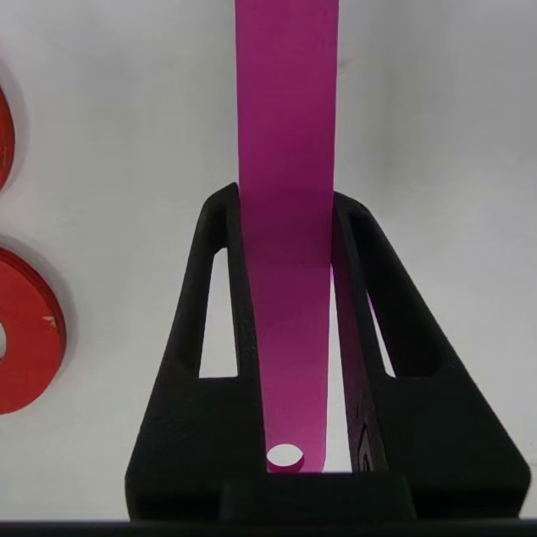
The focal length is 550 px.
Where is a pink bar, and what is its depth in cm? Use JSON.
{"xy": [287, 17], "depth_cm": 10.4}
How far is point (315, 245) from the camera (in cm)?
12.0
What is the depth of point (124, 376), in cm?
21.3
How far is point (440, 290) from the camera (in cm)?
20.0
